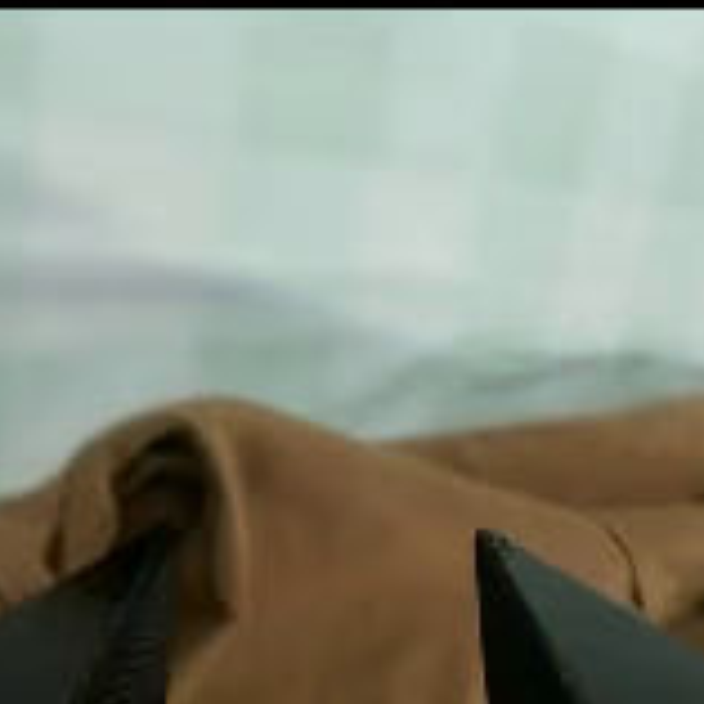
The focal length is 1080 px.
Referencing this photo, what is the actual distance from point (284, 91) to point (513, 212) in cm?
8.2

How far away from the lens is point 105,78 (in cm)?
18.9

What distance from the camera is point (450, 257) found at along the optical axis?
26.3 centimetres

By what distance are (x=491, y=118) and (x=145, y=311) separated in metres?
0.10

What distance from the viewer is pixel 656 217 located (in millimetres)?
321

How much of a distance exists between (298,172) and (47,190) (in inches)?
2.21

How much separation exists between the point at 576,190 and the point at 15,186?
15.9 centimetres

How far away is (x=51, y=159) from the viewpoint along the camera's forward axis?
7.35 inches

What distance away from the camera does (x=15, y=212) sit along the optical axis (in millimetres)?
185

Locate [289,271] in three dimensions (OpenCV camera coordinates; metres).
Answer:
(-0.013, -0.017, 0.230)

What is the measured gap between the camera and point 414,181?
248 mm

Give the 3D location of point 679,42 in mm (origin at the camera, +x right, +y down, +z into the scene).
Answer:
(91, -86, 304)

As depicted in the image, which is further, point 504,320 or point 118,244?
point 504,320

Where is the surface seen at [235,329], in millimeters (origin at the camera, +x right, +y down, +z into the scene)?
(-24, -5, 224)

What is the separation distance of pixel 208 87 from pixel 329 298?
0.06 m

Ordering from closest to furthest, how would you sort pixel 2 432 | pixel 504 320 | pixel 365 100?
pixel 2 432 < pixel 365 100 < pixel 504 320

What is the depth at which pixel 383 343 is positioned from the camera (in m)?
0.26

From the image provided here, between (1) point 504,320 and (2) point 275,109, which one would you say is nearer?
(2) point 275,109

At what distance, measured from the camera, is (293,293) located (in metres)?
0.23

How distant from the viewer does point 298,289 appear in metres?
0.23

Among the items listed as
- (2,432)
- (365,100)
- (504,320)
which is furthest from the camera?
(504,320)
